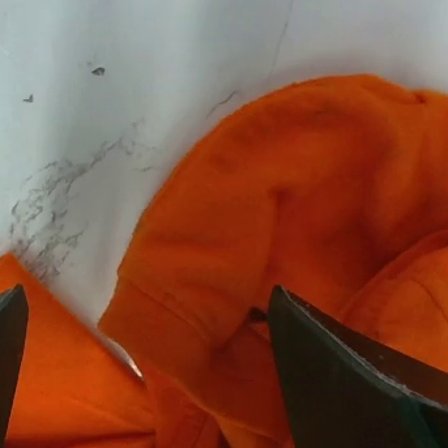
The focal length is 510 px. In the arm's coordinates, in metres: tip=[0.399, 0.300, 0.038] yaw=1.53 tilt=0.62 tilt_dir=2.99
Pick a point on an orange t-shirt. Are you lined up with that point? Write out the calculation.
Orange t-shirt: pixel (405, 210)
Going straight down, the gripper lands at: (144, 300)
Error right in the picture ~ 0.082 m
Error up in the picture ~ 0.024 m
Picture right, in the arm's axes = (cos(yaw), sin(yaw)) = (cos(1.53), sin(1.53)) = (0.041, 0.999)
Picture up, in the arm's axes = (-sin(yaw), cos(yaw)) = (-0.999, 0.041)
Move = error right * picture right + error up * picture up = 0.082 * (0.041, 0.999) + 0.024 * (-0.999, 0.041) = (-0.021, 0.083) m
Target = tip + move = (0.399, 0.300) + (-0.021, 0.083) = (0.378, 0.383) m
Distance to move = sqrt((-0.021)**2 + 0.083**2) = 0.086 m
Lined up (within 0.02 m)? 0.086 >= 0.02, so no
